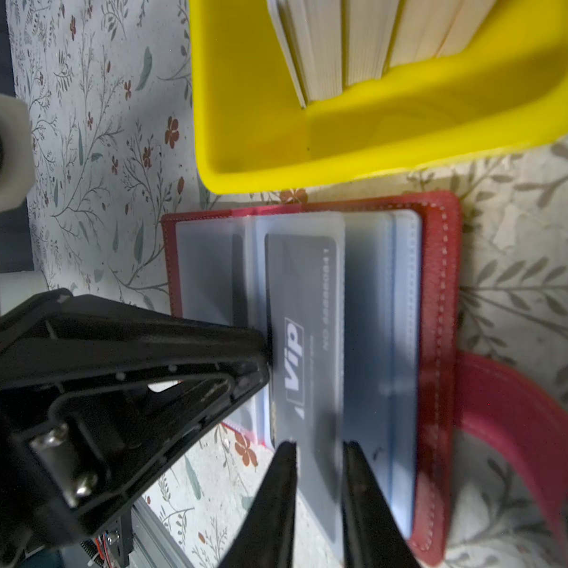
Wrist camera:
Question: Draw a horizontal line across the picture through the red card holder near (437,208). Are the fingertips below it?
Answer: Yes.

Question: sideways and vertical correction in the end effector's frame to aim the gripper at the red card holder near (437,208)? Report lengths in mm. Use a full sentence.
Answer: To center the red card holder near (437,208) on the tool axis, the gripper moves 33 millimeters right and 64 millimeters up.

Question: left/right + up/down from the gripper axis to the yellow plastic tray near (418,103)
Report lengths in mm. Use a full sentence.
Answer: Aligning the claw with the yellow plastic tray near (418,103) in the gripper frame takes 30 millimeters right and 88 millimeters up.

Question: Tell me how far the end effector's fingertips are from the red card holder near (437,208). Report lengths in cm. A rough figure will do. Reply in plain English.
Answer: Straight-line range from the fingertips to the red card holder near (437,208): 8 centimeters.

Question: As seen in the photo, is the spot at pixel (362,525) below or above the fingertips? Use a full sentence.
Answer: The spot at pixel (362,525) appears below the fingertips in the photo.

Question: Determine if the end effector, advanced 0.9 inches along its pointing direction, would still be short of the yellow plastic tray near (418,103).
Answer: yes

